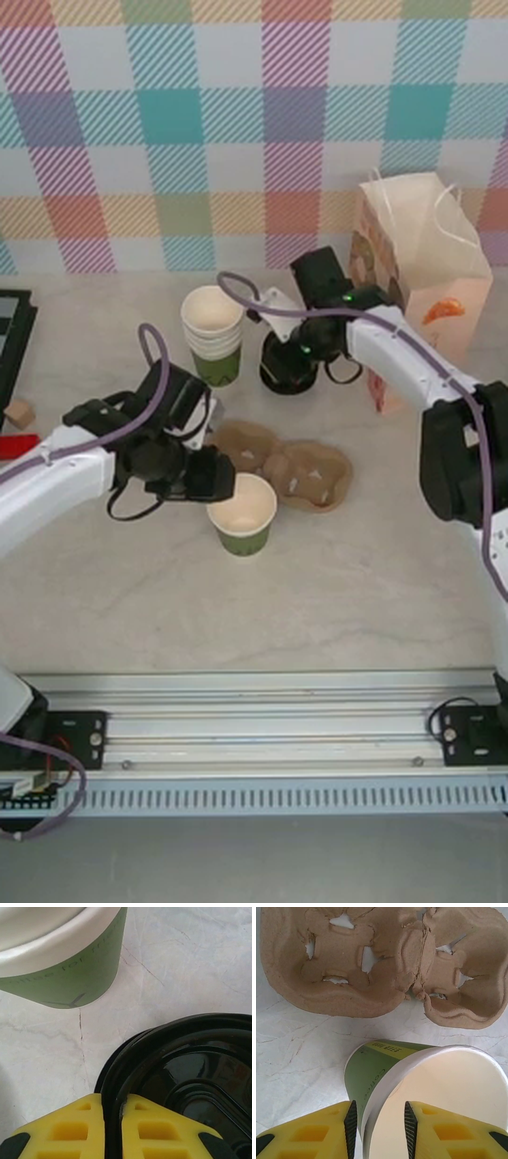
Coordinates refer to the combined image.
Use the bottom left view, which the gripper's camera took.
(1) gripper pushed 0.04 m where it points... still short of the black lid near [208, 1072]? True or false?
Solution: False
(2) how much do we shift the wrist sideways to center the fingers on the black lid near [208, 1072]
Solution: Right: 45 mm
